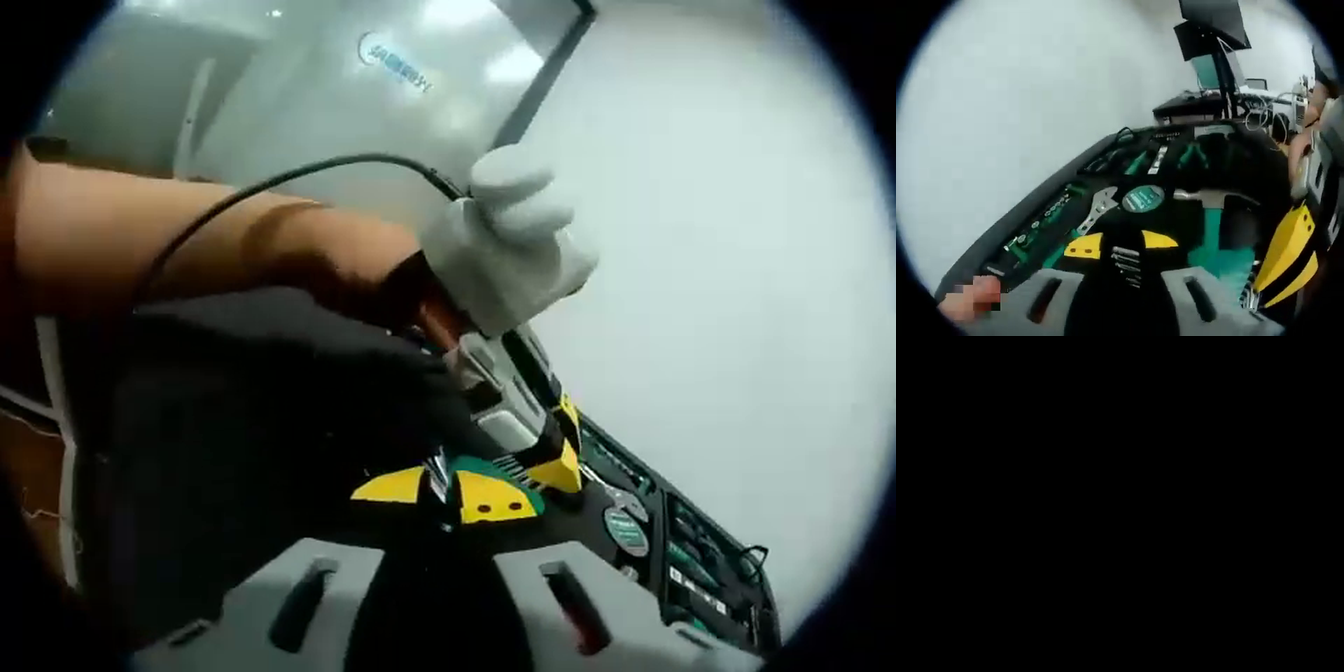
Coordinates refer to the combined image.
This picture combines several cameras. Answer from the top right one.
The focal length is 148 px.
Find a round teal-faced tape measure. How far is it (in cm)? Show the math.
Location: (1141, 199)
Edges: (1122, 198), (1164, 198)
Size in pixels = 1164 - 1122 = 42 px
True size ≈ 5.4 cm
Depth = focal length × true size / size in pixels = 148 × 5.4 / 42 = 19.0 cm
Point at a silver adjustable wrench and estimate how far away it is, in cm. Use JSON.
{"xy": [1097, 208], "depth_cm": 19.4}
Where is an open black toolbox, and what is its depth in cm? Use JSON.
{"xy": [1106, 157], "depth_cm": 37.5}
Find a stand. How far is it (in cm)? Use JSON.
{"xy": [1224, 80], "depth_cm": 64.4}
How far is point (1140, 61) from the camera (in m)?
1.03
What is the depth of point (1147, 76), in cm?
111.8
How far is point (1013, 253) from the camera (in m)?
0.14
